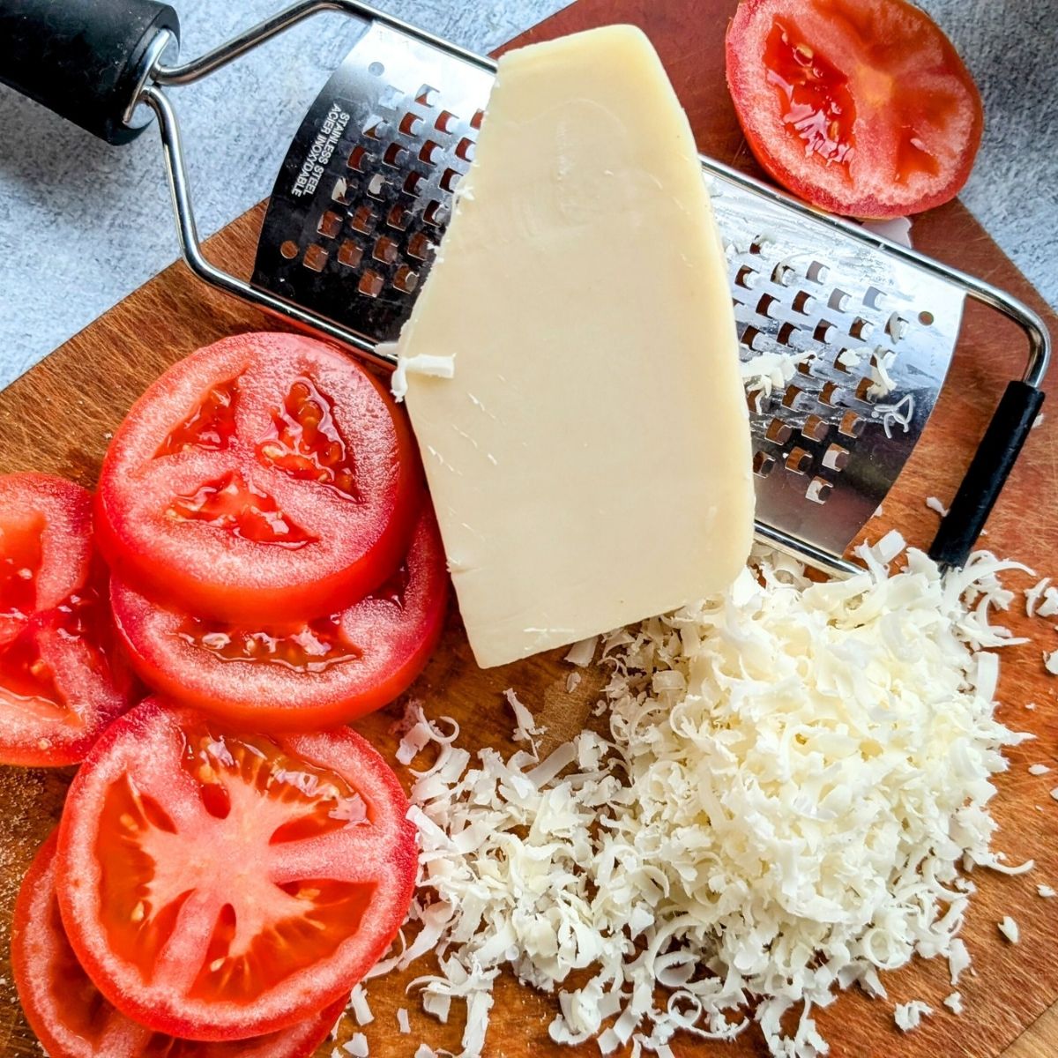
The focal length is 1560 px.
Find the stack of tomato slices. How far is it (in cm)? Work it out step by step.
Pixel: (271, 538)
Endpoints: (220, 344), (322, 725)
Size in the image = √((322 − 220)² + (725 − 344)²) = 394 px
True size ≈ 8.0 cm
Depth = focal length × true size / size in the image = 1560 × 8.0 / 394 = 31.7 cm
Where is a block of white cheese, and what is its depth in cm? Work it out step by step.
Pixel: (580, 359)
Endpoints: (575, 639), (591, 31)
Size in the image = √((591 − 575)² + (639 − 31)²) = 608 px
True size ≈ 11.8 cm
Depth = focal length × true size / size in the image = 1560 × 11.8 / 608 = 30.3 cm
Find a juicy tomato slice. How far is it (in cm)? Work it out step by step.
Pixel: (231, 869)
Endpoints: (59, 873), (414, 867)
Size in the image = √((414 − 59)² + (873 − 867)²) = 355 px
True size ≈ 7.2 cm
Depth = focal length × true size / size in the image = 1560 × 7.2 / 355 = 31.6 cm
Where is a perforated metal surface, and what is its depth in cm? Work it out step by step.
Pixel: (783, 271)
Endpoints: (296, 139), (931, 409)
Size in the image = √((931 − 296)² + (409 − 139)²) = 690 px
True size ≈ 14.5 cm
Depth = focal length × true size / size in the image = 1560 × 14.5 / 690 = 32.8 cm
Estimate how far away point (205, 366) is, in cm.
32.2
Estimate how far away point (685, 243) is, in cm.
29.7
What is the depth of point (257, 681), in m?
0.316
